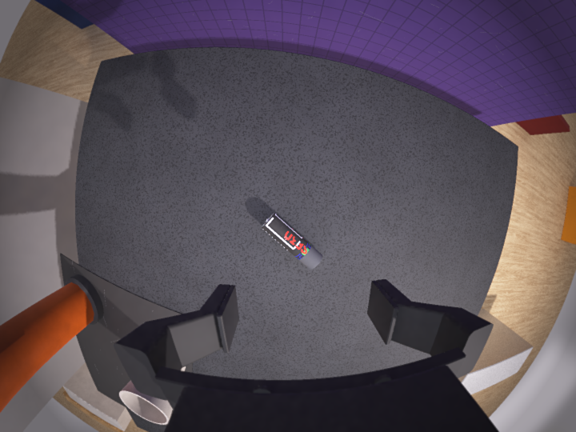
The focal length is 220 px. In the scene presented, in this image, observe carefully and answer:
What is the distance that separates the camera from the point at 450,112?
0.733ft

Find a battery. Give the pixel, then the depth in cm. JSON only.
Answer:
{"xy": [292, 241], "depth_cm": 22.7}

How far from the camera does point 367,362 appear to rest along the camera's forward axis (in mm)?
282

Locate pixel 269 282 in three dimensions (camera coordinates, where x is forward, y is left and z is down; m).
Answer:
(0.256, 0.022, 0.079)

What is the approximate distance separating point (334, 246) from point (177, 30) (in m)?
0.381

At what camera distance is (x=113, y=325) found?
26.9 centimetres

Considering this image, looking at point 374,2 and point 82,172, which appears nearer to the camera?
point 374,2

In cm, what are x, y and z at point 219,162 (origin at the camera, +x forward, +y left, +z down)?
(23.4, 7.5, -5.8)

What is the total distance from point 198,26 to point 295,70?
0.172m

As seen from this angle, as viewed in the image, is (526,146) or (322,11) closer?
(322,11)

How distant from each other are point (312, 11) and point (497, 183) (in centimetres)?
35.4

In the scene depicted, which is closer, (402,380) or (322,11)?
(402,380)

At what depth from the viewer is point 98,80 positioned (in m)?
0.208

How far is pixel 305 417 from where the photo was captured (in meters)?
0.037

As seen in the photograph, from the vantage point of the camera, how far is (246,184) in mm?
238

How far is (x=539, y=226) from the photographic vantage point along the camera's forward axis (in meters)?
1.054

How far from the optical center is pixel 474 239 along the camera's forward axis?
25.2 cm

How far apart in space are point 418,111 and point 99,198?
1.438ft
